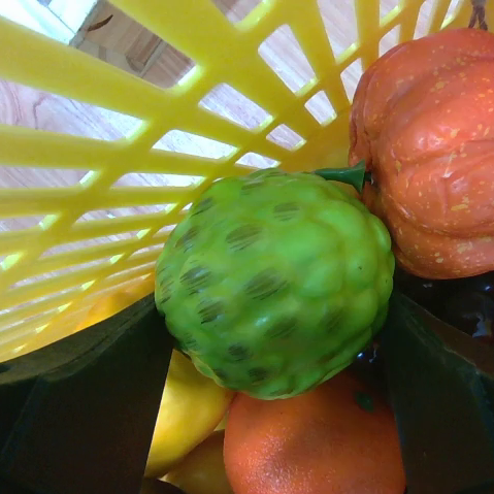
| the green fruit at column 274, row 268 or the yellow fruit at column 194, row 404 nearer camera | The green fruit. |
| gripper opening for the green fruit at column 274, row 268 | 6.4 centimetres. |
